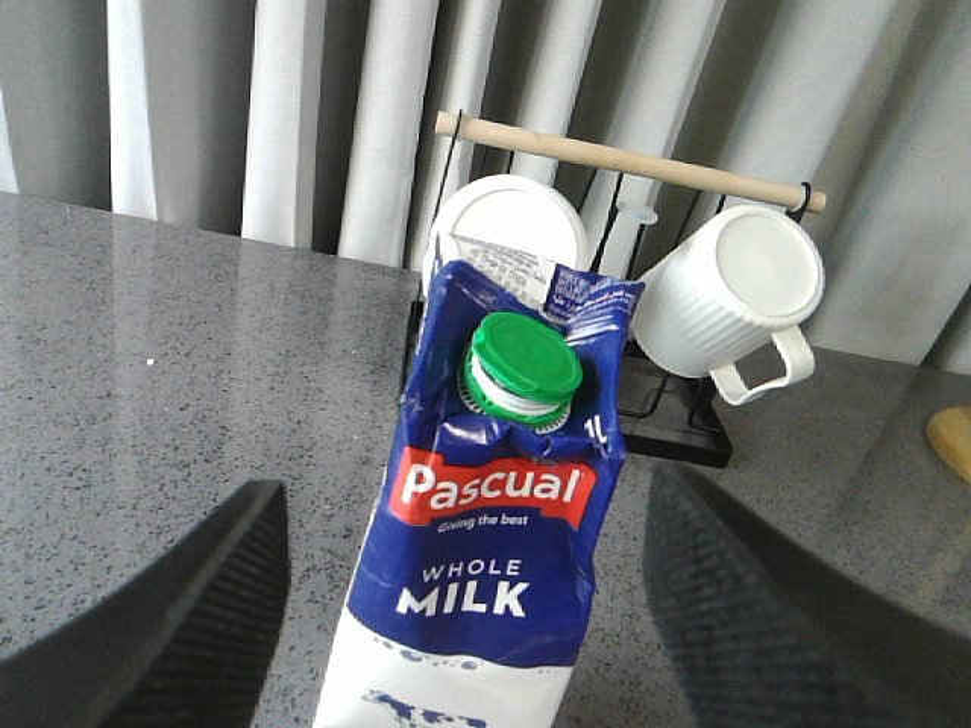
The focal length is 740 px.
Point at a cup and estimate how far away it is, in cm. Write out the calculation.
Pixel: (736, 288)
Edge pixels: (670, 371), (816, 250)
Size in the image = sqrt((816 - 670)^2 + (371 - 250)^2) = 190 px
Physical size: about 11.3 cm
Distance from the camera = focal length * physical size / size in the image = 740 * 11.3 / 190 = 44.0 cm
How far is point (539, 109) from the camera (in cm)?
58.7
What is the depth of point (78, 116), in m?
0.62
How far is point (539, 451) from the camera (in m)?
0.18
